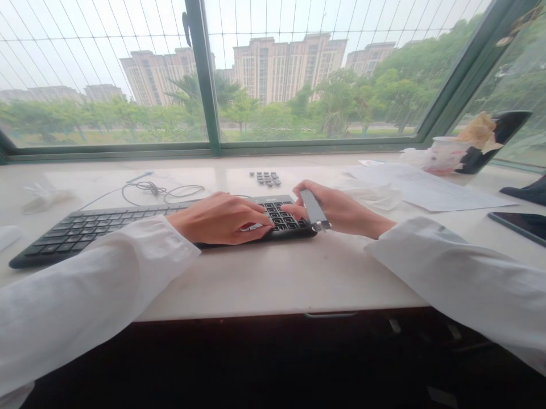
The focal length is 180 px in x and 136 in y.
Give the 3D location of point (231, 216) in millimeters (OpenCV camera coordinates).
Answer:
(-50, 18, 205)

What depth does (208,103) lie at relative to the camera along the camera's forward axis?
0.583m

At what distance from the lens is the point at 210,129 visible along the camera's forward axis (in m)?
0.645

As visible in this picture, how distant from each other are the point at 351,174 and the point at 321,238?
0.375m

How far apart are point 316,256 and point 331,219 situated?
73 mm

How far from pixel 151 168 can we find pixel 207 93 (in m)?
0.391

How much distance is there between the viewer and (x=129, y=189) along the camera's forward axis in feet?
1.442

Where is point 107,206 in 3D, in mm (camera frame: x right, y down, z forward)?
(-340, 5, 317)

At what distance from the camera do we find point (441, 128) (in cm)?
85.7

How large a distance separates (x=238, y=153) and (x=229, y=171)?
0.749 ft

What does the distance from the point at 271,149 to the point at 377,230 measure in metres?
0.688

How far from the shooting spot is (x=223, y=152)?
2.421 ft

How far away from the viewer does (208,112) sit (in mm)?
604

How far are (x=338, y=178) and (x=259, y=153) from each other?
400mm

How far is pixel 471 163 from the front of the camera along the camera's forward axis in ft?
1.992

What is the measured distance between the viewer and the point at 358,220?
23.0 centimetres

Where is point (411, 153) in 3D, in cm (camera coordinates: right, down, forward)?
(47.8, -23.7, 69.5)

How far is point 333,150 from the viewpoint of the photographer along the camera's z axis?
879 millimetres
